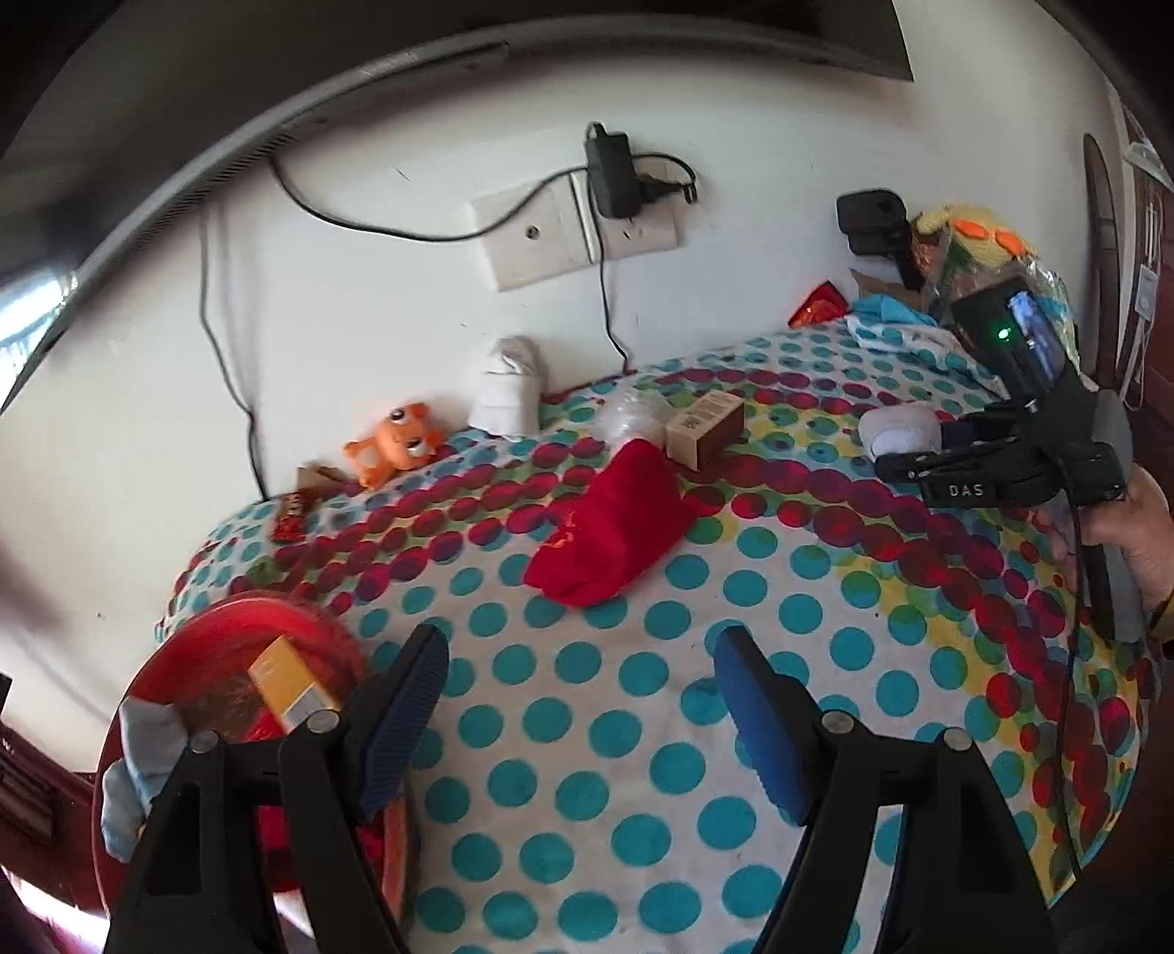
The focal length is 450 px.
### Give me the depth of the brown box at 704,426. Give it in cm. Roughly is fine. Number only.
30

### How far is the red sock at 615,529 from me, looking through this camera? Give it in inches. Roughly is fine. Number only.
9

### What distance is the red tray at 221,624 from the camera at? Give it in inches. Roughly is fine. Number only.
10

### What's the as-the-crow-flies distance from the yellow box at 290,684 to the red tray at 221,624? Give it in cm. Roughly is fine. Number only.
16

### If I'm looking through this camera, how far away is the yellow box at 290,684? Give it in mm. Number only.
179

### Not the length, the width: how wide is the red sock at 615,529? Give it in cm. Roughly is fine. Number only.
5

